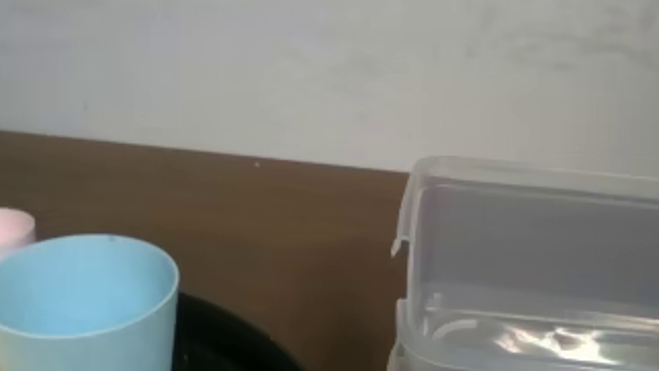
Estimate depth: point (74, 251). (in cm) 30.7 centimeters, roughly.
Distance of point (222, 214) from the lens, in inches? 21.4 inches, roughly.
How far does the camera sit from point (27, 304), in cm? The camera is 29.2 centimeters from point (27, 304).
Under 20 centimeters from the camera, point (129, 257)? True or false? False.
